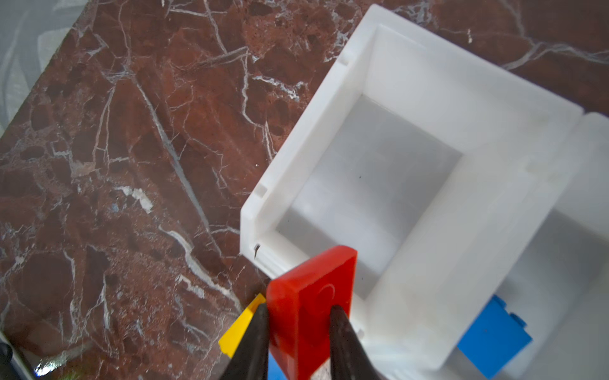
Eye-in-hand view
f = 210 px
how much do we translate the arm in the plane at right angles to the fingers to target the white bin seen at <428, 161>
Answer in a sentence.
The end effector points straight at the white bin seen at <428, 161> after shifting 11.1cm right and 2.6cm up.
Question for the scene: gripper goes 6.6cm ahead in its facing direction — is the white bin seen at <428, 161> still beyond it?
yep
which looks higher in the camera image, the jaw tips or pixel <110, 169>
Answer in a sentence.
In the camera image, pixel <110, 169> appears higher than the jaw tips.
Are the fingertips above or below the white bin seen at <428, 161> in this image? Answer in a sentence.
In the image, the fingertips are below the white bin seen at <428, 161>.
